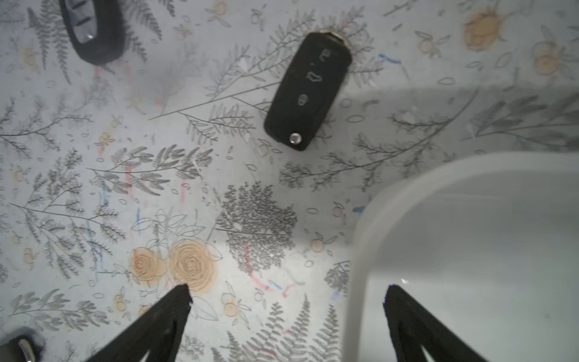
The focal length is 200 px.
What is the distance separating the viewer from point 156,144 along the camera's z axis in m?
0.15

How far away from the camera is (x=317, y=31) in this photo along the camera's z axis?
0.13m

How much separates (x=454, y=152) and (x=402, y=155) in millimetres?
30

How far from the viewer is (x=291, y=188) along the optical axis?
14.0cm

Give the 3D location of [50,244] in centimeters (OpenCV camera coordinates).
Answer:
(-20.1, 5.0, 17.3)

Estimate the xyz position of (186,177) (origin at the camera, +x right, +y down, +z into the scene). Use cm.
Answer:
(-7.3, -0.2, 14.9)

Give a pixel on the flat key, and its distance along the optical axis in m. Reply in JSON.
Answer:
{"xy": [308, 90], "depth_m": 0.120}

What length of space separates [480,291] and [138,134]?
0.25 metres

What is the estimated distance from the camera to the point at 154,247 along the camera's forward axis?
157mm

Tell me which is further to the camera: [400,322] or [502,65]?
[502,65]

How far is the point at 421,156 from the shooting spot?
12.7 centimetres

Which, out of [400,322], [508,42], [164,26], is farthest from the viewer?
[164,26]

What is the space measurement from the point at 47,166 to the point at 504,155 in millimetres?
333

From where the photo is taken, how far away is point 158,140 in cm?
15.1

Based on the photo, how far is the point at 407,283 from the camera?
0.13 metres

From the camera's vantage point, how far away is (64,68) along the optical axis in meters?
0.16

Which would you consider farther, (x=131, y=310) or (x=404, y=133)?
(x=131, y=310)

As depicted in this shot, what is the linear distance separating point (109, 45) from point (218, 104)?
3.42 inches
